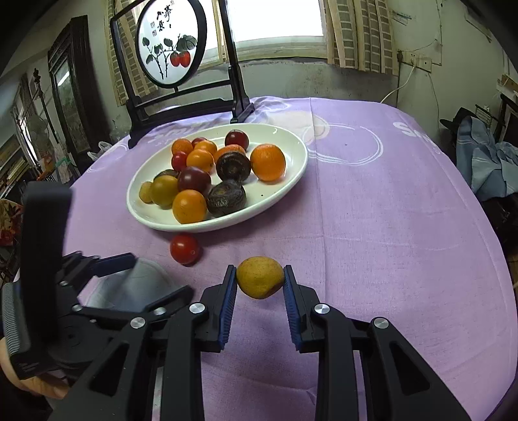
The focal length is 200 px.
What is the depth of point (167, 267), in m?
0.183
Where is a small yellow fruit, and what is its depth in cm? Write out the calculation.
Pixel: (260, 276)
Edges: (260, 256), (260, 299)
Apparent size = 299 - 256 = 43 px
Real size ~ 2.5 cm
Depth = focal length * real size / apparent size = 200 * 2.5 / 43 = 11.6 cm
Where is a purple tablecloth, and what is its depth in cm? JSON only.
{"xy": [388, 210], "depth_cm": 18.8}
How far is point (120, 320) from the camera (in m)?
0.083
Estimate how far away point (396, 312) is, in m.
0.119
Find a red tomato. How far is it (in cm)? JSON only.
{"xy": [184, 249], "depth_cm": 17.3}
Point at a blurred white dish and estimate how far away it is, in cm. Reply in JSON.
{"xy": [129, 285], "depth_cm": 17.2}
